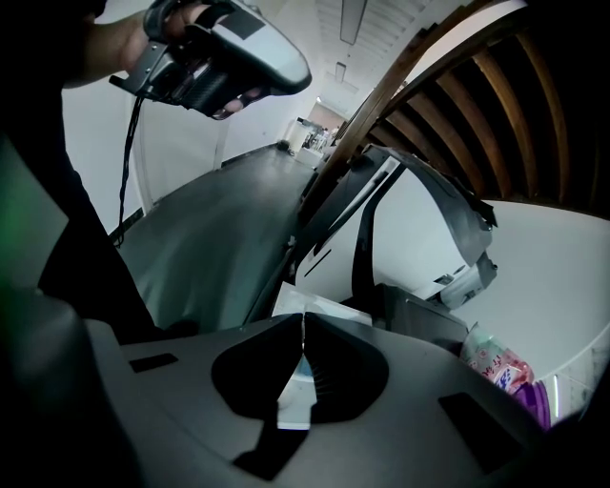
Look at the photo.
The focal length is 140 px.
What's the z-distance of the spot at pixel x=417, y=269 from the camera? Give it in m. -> 0.357
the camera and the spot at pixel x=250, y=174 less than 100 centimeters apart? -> Nope.
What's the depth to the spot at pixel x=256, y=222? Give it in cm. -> 131.0
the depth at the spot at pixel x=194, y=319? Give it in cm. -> 62.4
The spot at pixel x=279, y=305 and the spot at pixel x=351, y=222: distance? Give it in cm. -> 47.7
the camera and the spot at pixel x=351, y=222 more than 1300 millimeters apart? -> Nope.
